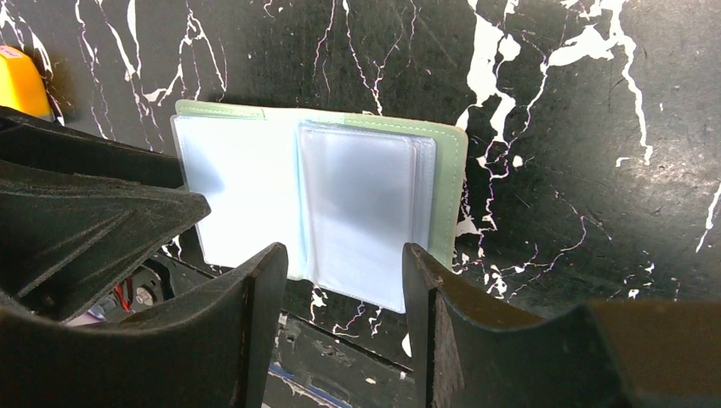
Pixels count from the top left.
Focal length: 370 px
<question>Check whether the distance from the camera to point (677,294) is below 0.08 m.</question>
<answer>No</answer>
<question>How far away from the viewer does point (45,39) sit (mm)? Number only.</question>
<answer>245</answer>
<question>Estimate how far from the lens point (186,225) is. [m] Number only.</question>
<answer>0.180</answer>
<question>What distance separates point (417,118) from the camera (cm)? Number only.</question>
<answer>15.9</answer>
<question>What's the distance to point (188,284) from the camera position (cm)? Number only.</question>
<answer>30.3</answer>
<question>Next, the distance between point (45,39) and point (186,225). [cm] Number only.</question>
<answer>18.7</answer>
